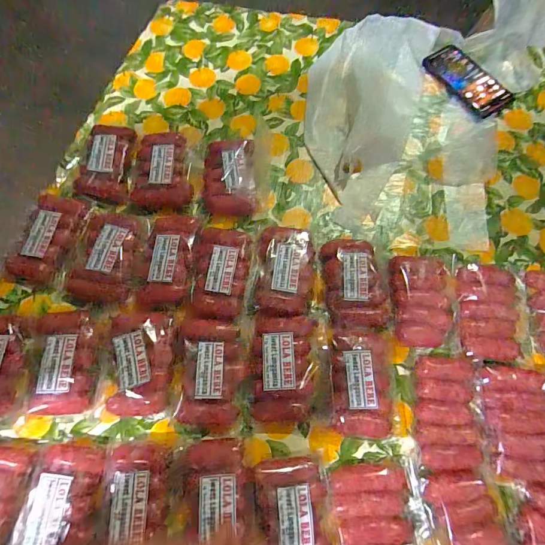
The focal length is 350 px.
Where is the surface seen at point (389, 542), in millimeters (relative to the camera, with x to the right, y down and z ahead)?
(132, 304, 400)

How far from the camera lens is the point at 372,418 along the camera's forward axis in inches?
17.33

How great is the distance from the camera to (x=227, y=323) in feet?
1.583

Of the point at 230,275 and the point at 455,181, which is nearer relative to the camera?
the point at 230,275

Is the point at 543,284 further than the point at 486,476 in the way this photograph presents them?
Yes

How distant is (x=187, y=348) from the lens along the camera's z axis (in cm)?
46.7

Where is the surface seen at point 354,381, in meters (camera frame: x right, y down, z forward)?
(0.104, 0.139, 0.450)

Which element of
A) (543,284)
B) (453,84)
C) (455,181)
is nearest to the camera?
(543,284)

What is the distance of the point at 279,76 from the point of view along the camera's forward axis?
2.130ft

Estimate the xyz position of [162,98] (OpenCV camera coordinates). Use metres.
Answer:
(-0.196, -0.310, 0.632)

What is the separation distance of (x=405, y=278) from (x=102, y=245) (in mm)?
434

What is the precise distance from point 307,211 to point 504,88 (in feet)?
1.423

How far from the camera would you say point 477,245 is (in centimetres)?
54.5

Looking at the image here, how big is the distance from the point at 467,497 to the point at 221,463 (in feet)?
0.947

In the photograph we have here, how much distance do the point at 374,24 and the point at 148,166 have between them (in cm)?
49.2

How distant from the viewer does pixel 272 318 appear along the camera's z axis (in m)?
0.482

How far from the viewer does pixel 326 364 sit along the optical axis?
0.462 meters

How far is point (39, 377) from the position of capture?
0.444 m

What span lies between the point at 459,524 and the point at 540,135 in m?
0.619

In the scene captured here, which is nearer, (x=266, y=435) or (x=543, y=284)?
(x=266, y=435)

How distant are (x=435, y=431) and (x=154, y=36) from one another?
0.808m

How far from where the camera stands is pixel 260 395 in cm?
45.0

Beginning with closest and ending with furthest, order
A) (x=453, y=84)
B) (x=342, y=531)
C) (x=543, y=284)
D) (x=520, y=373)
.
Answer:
1. (x=342, y=531)
2. (x=520, y=373)
3. (x=543, y=284)
4. (x=453, y=84)
